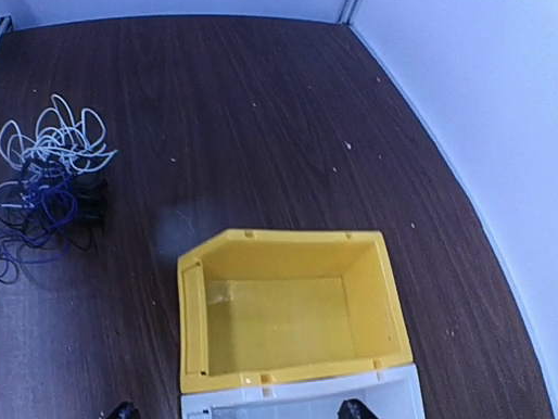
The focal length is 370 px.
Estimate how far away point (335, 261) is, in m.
0.335
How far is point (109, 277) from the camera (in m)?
0.335
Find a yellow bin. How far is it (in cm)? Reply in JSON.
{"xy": [283, 306], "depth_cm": 34.7}
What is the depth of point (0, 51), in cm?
49.2
